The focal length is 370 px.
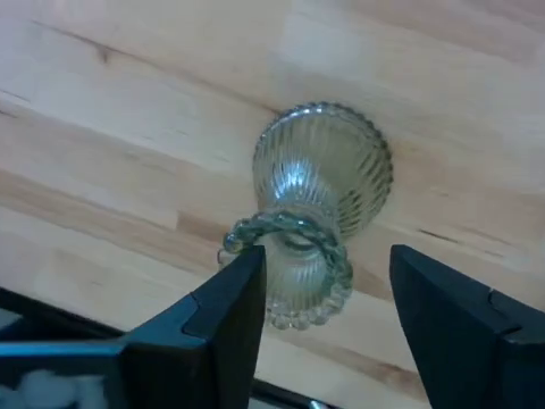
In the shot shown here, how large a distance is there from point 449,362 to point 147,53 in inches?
7.19

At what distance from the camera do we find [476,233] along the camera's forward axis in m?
0.178

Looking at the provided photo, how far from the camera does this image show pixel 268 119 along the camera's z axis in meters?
0.183

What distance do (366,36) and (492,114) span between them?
0.065 meters

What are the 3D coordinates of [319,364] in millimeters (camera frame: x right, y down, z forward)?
(32, 106, 244)

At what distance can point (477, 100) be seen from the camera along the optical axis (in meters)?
0.153

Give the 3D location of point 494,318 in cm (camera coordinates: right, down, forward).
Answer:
(3.8, 2.0, 6.1)

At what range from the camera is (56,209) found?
9.63 inches

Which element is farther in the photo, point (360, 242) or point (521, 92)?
point (360, 242)

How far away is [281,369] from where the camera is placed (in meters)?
0.255

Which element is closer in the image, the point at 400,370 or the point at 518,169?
the point at 518,169

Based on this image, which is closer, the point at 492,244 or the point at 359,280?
the point at 492,244

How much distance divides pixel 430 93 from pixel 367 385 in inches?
7.44

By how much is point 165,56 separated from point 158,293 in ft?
0.497

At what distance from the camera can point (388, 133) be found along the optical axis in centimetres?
17.0

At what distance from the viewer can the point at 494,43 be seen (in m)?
0.143

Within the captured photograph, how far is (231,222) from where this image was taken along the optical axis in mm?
213
